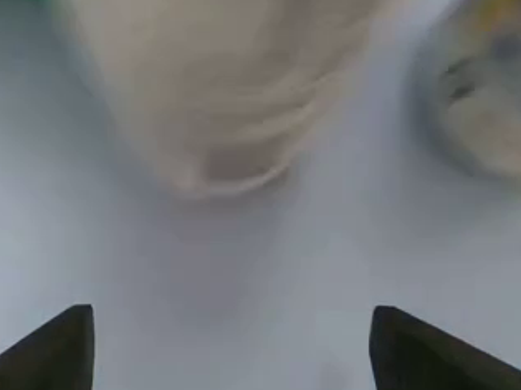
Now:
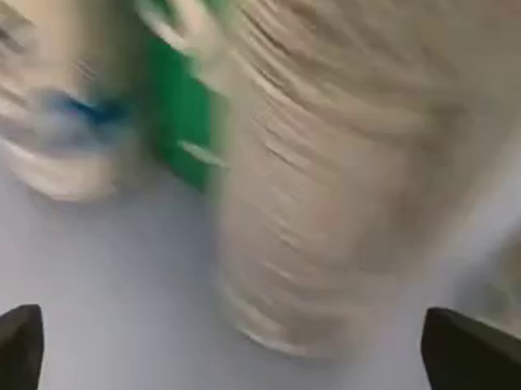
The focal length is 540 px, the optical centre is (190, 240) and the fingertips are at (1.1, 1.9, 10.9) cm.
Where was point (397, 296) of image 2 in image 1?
[342, 88]
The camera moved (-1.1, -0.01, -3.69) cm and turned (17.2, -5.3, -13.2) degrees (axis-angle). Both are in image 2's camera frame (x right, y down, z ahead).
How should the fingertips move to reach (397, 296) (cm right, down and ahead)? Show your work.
Match in image 1: (342, 88)
Lens distortion: small
Corrected for the turn = (342, 88) rotated by (-17.2, 5.3, 13.2) degrees = (405, 295)
Disparity in x = 405 − 397 = 8 px, too small to triangulate
Depth by eye ≈ 18.9 cm
Right of the camera = (x − centre x) × depth ÷ focal length = (397 − 190) × 18.9 ÷ 540 = 7.2 cm
Down from the camera = (y − centre y) × depth ÷ focal length = (296 − 240) × 18.9 ÷ 540 = 2.0 cm
From the fingertips = (right, down, depth) − fingertips = (7.2, 2.0, 18.9) − (1.1, 1.9, 10.9) = (6.1, 0.1, 8.0) cm
Would the fingertips close on that exact spot? no
